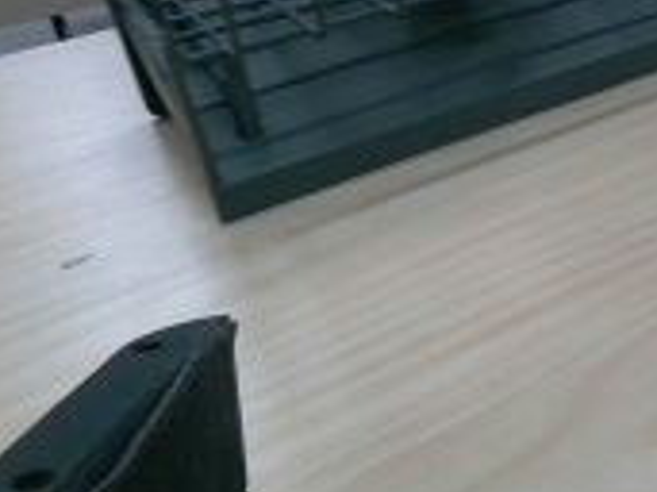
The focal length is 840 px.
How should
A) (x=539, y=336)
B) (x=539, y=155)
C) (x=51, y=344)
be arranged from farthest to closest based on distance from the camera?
(x=539, y=155) > (x=51, y=344) > (x=539, y=336)

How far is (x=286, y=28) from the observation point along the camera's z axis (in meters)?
0.323

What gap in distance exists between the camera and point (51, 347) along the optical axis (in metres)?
0.249

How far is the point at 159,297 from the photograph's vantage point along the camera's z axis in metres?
0.254

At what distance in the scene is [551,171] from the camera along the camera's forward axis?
0.928 ft

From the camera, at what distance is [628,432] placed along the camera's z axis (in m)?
0.185

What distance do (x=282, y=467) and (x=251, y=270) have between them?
0.077 metres

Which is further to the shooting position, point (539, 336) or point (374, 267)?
point (374, 267)

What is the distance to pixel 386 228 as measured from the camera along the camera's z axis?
26.9 centimetres

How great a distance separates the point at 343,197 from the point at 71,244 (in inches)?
3.45

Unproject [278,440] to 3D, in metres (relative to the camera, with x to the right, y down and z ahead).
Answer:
(-0.011, 0.047, 0.205)

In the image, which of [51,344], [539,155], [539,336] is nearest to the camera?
[539,336]

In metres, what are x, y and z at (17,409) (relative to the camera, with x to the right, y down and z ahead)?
(-0.079, 0.043, 0.234)

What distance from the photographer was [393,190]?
0.929ft

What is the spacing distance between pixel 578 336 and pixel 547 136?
10.9 cm

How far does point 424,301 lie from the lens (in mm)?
239

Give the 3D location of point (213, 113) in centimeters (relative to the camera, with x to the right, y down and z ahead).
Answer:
(-3.7, -4.4, 29.9)

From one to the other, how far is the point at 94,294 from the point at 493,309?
0.118 metres

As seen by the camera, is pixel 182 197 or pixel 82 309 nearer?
pixel 82 309

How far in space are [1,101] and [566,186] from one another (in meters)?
0.249

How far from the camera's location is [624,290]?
227 mm

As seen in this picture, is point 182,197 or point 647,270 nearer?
point 647,270
